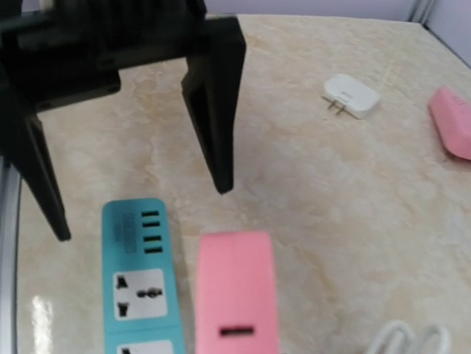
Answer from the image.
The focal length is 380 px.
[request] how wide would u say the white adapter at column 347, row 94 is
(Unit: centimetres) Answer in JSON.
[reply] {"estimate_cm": 6.7}
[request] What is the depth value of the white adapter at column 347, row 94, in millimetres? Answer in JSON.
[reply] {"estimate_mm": 445}
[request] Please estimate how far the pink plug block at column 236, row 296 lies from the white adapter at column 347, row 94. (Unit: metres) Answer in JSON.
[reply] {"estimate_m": 0.417}
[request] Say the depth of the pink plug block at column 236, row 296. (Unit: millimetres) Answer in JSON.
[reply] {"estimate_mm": 75}
